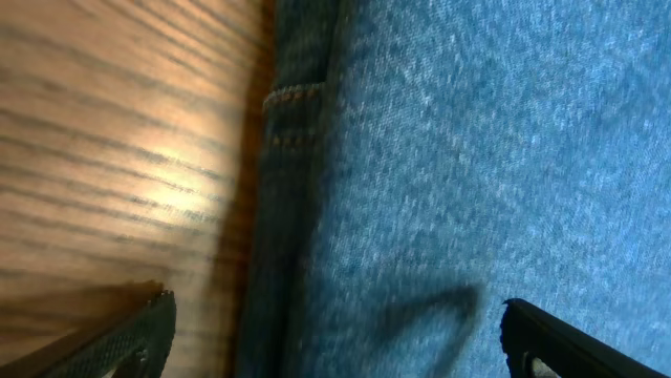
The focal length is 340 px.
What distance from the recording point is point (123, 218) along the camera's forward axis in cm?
9.1

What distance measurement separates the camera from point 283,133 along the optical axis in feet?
0.286

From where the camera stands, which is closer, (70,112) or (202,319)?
(70,112)

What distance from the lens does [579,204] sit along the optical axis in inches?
4.36

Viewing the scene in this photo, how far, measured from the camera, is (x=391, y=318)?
0.080 metres

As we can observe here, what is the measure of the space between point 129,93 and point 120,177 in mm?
22

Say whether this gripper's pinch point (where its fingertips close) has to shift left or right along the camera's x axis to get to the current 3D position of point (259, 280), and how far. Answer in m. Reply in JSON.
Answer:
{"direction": "left", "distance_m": 0.019}

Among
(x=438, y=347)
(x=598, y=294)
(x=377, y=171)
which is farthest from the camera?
(x=598, y=294)

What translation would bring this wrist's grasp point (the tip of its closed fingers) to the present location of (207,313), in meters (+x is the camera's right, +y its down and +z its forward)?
(-0.039, 0.004, 0.009)

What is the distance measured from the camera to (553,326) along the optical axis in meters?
0.075

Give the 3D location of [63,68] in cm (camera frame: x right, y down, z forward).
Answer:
(-6.7, -2.9, 8.2)

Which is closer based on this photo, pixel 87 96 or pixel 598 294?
pixel 87 96

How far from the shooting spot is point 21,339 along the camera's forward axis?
0.082m

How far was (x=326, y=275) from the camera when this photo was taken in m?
0.071

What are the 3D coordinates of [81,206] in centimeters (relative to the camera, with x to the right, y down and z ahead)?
(-6.5, 0.4, 8.6)

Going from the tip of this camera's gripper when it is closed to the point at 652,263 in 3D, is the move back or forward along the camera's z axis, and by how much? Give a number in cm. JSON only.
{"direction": "forward", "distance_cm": 3.5}

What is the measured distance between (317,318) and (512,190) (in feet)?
0.211

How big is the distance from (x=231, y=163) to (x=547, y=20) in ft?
0.313

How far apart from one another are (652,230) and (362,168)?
131mm

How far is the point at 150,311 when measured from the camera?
84 millimetres

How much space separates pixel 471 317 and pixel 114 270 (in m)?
0.100

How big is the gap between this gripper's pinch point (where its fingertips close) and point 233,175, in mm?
50

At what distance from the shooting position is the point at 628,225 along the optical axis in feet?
0.403

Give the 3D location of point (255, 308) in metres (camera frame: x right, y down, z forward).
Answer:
(-0.022, 0.031, 0.090)

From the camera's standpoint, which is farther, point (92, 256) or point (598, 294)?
point (598, 294)

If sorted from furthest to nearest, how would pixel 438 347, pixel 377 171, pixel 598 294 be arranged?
pixel 598 294 → pixel 438 347 → pixel 377 171

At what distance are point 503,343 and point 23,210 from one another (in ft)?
0.419
